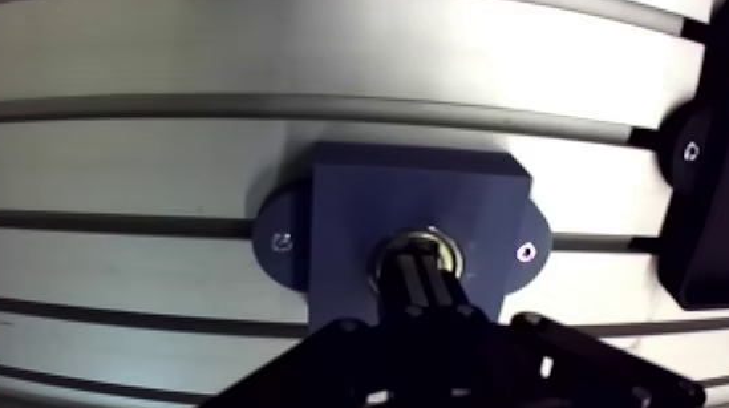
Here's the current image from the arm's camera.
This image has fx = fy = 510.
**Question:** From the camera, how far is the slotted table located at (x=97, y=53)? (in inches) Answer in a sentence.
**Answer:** The slotted table located at (x=97, y=53) sits about 6.4 inches away.

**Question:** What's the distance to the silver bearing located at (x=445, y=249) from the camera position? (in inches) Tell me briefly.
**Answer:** About 6.9 inches from the camera.

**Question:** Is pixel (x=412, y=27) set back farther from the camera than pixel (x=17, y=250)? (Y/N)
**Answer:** N.

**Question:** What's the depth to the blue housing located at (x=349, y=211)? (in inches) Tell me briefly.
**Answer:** Estimated at 6.7 inches.

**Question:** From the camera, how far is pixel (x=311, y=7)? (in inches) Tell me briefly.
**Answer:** About 6.4 inches from the camera.

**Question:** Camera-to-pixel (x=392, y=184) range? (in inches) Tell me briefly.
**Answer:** 6.6 inches, roughly.

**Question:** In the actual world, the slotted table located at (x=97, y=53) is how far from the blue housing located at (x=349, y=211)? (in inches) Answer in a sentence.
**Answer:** I get 4.3 inches.

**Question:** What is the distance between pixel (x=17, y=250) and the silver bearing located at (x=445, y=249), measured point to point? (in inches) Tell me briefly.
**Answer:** About 7.4 inches, straight-line.

